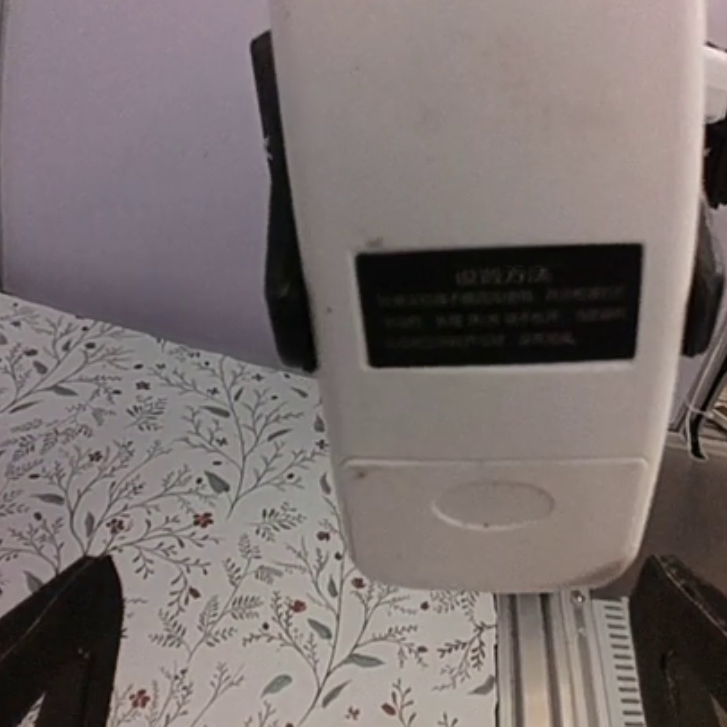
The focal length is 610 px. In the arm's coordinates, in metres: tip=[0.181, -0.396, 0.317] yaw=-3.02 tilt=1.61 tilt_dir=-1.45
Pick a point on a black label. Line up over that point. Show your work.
Black label: at (553, 304)
Where the gripper would land: (377, 604)
Gap right in the picture ≈ 0.013 m
Gap up in the picture ≈ 0.005 m
Picture right, in the arm's axes = (cos(yaw), sin(yaw)) = (cos(-3.02), sin(-3.02)) = (-0.993, -0.121)
Picture up, in the arm's axes = (-sin(yaw), cos(yaw)) = (0.121, -0.993)
Move = gap right × picture right + gap up × picture up = 0.013 × (-0.993, -0.121) + 0.005 × (0.121, -0.993) = (-0.012, -0.007) m
Goal = tip + move = (0.181, -0.396) + (-0.012, -0.007) = (0.169, -0.403) m
Length of the move = √((-0.012)² + (-0.007)²) = 0.014 m
Already lined up (within 0.02 m)? 0.014 < 0.02, so yes
